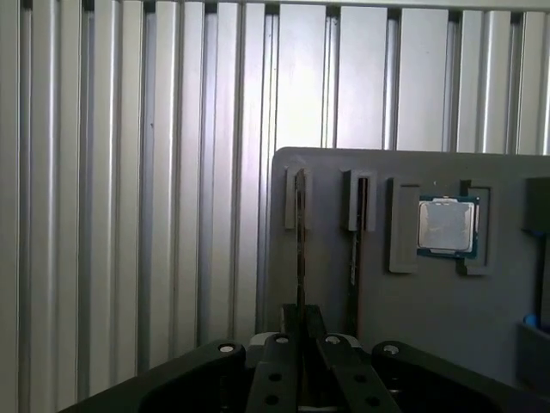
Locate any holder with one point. [482, 327]
